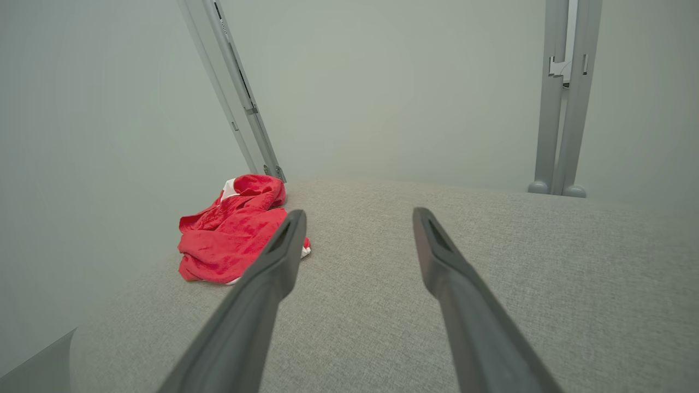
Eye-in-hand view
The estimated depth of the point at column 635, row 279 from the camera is 21 cm.
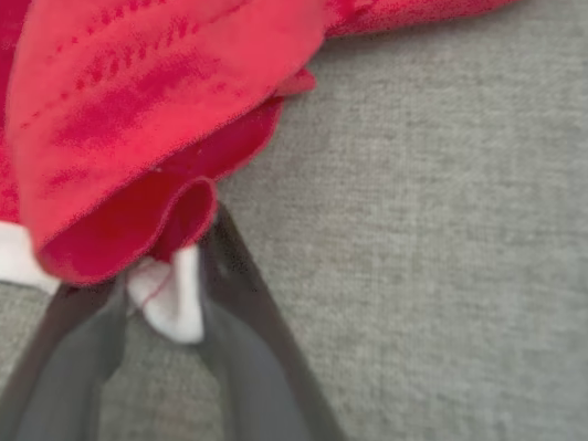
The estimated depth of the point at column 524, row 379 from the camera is 9 cm.
